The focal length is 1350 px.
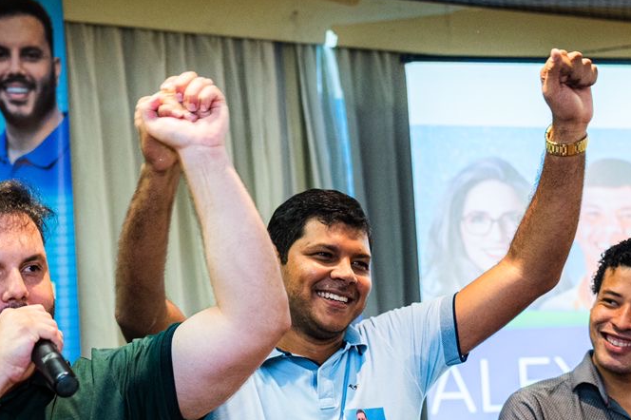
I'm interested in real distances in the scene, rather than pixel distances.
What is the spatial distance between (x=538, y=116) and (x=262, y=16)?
843mm

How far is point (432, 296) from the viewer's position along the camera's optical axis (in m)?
3.82

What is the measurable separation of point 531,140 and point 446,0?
531 millimetres

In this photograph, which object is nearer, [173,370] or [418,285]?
[173,370]

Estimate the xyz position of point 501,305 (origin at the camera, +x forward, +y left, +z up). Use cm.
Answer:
(246, -33, -17)

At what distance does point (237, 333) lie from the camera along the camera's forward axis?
1.81 metres

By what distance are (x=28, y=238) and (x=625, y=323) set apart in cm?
165

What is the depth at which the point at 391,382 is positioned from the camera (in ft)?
8.17

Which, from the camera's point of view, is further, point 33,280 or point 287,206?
point 287,206

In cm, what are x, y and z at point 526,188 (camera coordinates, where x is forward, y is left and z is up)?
(396, -60, 6)

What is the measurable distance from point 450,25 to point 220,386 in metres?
2.54

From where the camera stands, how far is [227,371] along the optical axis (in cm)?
185

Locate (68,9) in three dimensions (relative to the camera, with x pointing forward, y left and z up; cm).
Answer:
(367, 67, 55)

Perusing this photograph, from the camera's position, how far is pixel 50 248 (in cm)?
345

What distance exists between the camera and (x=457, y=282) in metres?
3.87

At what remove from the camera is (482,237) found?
3.90 meters

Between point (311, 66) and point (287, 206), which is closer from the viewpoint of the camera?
point (287, 206)

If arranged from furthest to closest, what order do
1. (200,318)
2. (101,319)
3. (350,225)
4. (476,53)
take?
(476,53), (101,319), (350,225), (200,318)

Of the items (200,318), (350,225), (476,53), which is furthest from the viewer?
(476,53)

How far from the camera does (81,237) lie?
3602 mm

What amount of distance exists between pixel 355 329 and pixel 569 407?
28.7 inches

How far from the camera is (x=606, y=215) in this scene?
401 cm

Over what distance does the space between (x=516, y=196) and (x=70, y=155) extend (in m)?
1.28
